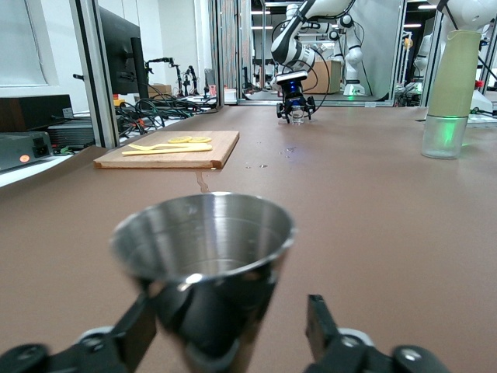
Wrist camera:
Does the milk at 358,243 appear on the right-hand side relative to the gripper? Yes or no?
not in view

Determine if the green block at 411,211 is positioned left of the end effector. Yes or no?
green block not visible

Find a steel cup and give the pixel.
203,256

